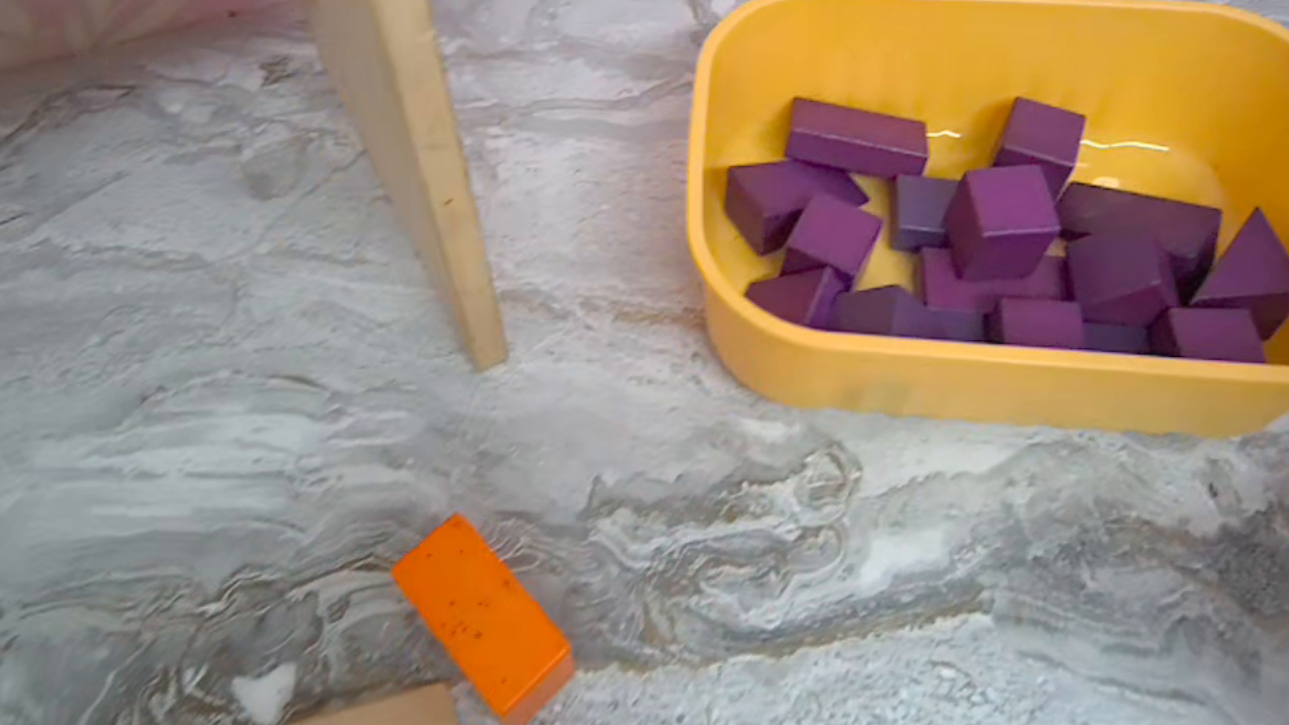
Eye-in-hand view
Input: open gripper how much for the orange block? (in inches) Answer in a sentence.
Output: In reality, the orange block is 1.2 inches wide.
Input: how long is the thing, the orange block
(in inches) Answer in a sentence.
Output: The estimated length of the orange block is 2.5 inches.
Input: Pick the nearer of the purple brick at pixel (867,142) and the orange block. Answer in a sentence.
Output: Of the purple brick at pixel (867,142) and the orange block, the lower depth value goes to the orange block.
